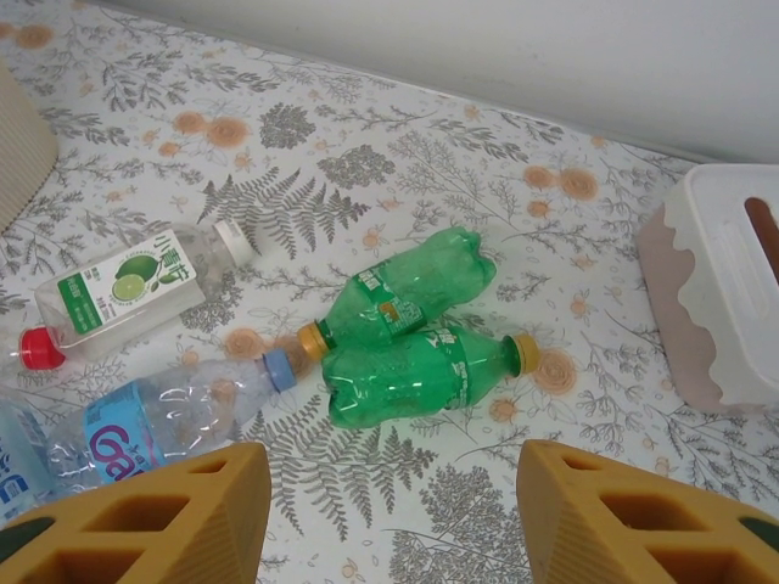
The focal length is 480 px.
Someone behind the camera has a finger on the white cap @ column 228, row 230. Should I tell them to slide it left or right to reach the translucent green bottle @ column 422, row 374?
right
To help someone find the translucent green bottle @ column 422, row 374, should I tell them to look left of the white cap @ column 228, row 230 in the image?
no
